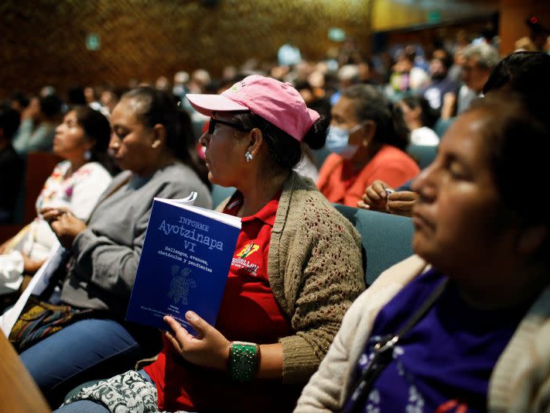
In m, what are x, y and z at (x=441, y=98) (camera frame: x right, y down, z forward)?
(2.04, -1.32, 7.15)

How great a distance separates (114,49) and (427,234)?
12611mm

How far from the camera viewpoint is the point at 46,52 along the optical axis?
11.7 meters

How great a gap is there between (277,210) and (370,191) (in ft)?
1.92

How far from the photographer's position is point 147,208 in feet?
7.13

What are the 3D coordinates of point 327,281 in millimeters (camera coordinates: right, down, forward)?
(133, 190, 1473)

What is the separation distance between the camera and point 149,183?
2.31 m

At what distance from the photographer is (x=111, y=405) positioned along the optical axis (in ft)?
4.94

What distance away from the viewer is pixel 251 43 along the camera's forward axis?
14257mm

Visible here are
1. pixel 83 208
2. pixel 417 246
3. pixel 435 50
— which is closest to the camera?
pixel 417 246

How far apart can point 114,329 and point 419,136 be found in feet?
10.7

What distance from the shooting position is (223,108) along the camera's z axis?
1628 mm

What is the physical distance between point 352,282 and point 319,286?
11cm

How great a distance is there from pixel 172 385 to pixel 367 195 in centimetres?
97

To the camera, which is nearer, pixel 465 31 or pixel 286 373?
pixel 286 373

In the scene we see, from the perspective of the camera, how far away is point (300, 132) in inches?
68.0

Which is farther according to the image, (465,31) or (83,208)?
(465,31)

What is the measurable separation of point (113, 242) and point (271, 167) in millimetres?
773

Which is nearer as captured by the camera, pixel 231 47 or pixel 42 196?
pixel 42 196

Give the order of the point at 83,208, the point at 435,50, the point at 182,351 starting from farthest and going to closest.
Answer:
the point at 435,50, the point at 83,208, the point at 182,351

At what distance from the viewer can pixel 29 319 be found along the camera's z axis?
216cm

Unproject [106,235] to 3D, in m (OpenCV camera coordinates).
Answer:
(-0.64, 0.11, 2.18)

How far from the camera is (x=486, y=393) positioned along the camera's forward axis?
91 centimetres
